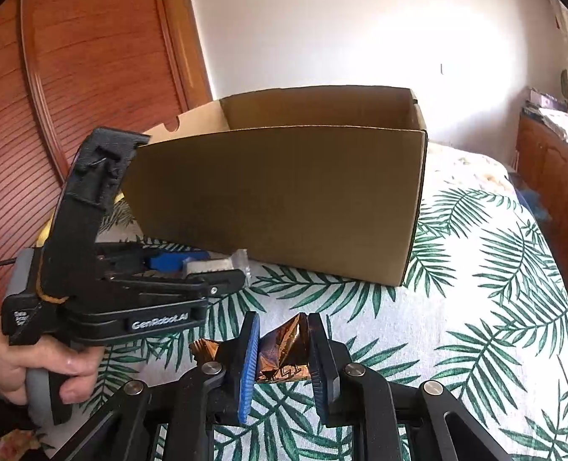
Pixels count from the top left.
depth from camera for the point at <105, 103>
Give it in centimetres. Maybe 73.1 centimetres.
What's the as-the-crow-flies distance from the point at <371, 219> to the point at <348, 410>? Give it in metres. Best guess: 0.120 metres.
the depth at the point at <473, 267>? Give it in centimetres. Approximately 18.5 centimetres.
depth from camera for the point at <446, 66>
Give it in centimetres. 126.6 centimetres, roughly.
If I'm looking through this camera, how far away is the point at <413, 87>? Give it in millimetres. The point at <413, 87> sits about 1475 millimetres away.
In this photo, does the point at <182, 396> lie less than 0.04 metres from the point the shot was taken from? No.
